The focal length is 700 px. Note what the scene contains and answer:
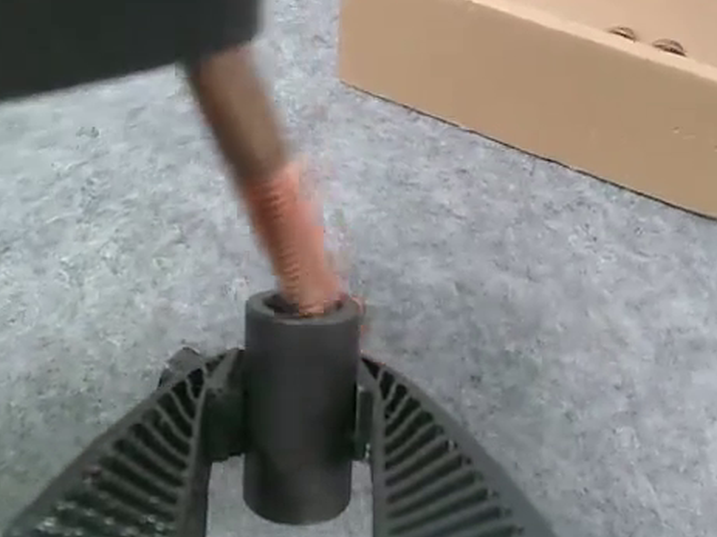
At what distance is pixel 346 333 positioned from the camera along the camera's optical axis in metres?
0.117

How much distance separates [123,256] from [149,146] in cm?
5.6

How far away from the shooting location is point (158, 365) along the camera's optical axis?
25.4 cm

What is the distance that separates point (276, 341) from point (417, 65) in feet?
0.715

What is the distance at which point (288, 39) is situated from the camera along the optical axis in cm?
34.2

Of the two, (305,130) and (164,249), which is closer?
(164,249)

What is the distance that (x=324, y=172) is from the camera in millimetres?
303

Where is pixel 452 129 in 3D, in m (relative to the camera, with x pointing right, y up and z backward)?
(0.043, 0.064, -0.322)

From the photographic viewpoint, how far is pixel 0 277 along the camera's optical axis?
264mm

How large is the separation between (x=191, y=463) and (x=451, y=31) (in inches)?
9.16

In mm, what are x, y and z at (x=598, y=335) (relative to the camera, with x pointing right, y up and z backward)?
(90, -25, -274)

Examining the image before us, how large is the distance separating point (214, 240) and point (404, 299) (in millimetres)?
80

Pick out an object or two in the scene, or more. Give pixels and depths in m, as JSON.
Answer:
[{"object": "black sleeve", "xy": [296, 407], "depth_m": 0.115}]

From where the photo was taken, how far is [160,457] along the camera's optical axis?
0.320 ft

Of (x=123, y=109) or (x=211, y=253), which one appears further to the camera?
(x=123, y=109)

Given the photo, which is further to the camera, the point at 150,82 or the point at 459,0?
the point at 150,82

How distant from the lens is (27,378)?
0.246m

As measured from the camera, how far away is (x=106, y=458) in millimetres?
94
